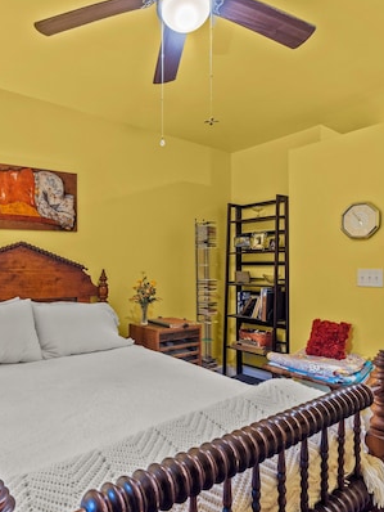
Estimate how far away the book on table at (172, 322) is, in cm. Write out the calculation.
Edge pixels: (148, 322), (192, 322)
True size ≈ 39.4 cm
Size in the image = 192 - 148 = 44 px
Focal length ≈ 370 px
Distance from the camera = focal length × true size / size in the image = 370 × 39.4 / 44 = 331.3 cm
